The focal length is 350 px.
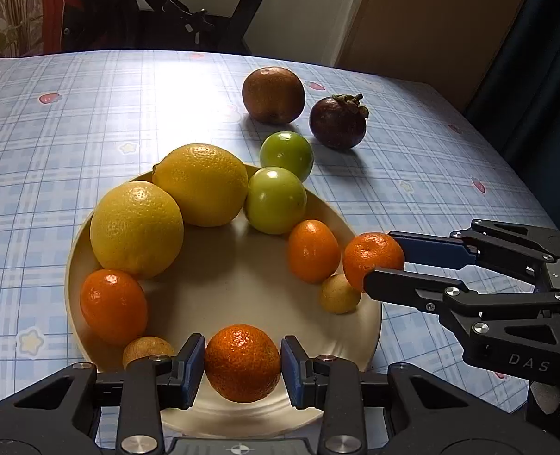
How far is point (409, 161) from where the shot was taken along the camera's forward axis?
0.405m

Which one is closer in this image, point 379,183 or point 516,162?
point 379,183

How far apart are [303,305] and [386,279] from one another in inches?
2.73

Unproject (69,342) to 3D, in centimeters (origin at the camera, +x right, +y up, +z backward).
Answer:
(-12.2, -6.6, -16.7)

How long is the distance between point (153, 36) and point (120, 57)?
71.7 centimetres

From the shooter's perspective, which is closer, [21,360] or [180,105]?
[21,360]

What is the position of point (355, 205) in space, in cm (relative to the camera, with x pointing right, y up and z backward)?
(7.0, 2.1, -31.7)

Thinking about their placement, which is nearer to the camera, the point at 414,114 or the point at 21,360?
the point at 21,360

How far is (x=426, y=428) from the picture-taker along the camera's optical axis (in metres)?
0.059

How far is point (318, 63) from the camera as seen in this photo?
4.238 feet

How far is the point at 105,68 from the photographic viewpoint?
1.241 feet

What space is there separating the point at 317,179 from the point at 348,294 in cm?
14.4

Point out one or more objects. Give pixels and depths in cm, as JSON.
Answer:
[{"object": "table", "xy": [17, 141], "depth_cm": 25.4}, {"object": "plate", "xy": [230, 289], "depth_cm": 21.7}, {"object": "mangosteen", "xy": [337, 121], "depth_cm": 33.4}, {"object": "kumquat", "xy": [313, 250], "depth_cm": 22.0}, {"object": "green fruit", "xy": [276, 200], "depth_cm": 22.7}, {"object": "mandarin", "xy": [242, 364], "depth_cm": 13.4}]

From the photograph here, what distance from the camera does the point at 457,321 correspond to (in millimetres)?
139

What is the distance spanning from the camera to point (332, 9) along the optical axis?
111.6 cm

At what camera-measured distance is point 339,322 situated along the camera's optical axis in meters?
0.219

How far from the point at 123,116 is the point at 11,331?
23.8 centimetres

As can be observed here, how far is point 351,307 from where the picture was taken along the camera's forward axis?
0.216 meters
